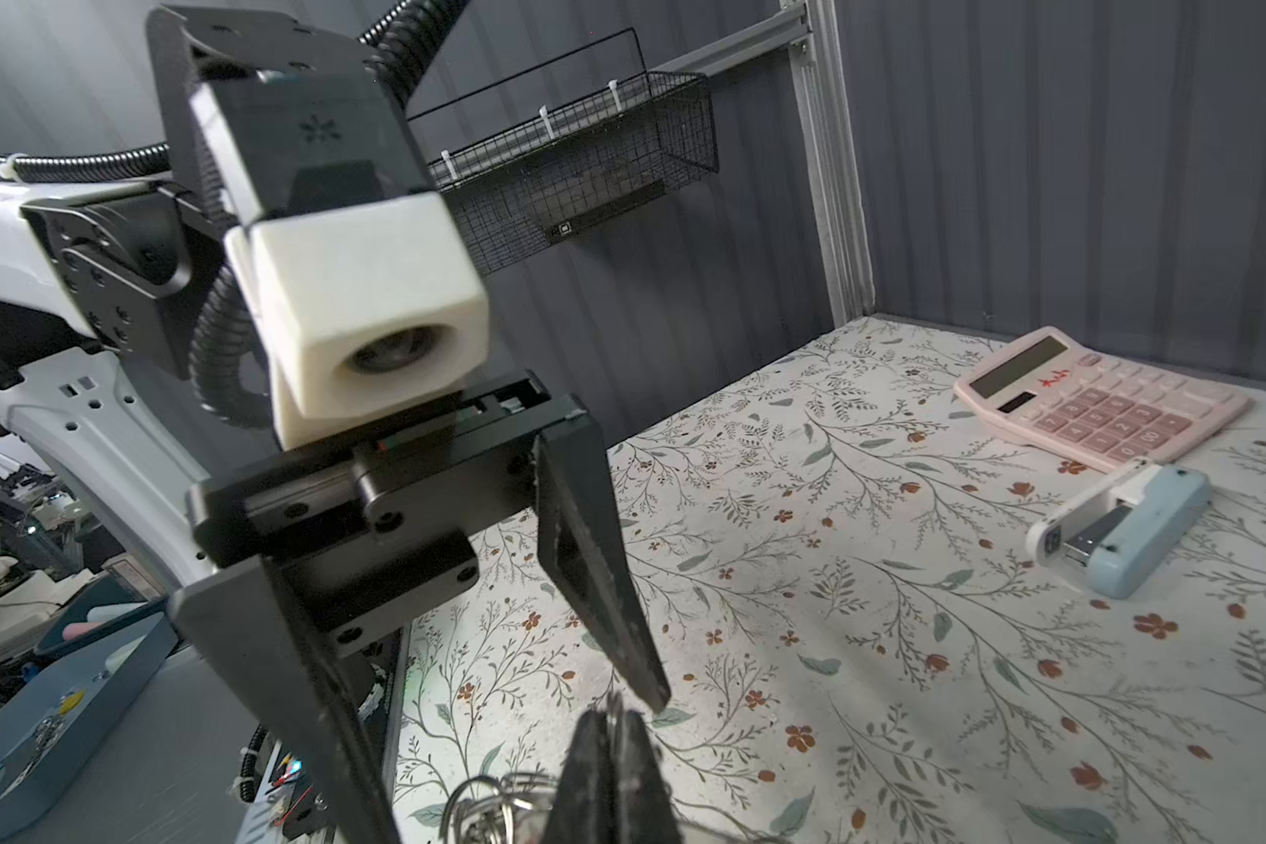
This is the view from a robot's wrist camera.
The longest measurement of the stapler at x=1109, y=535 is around 9.4 centimeters.
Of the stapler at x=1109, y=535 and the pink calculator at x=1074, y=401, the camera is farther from the pink calculator.
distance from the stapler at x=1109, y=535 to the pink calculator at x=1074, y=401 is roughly 15.8 centimeters
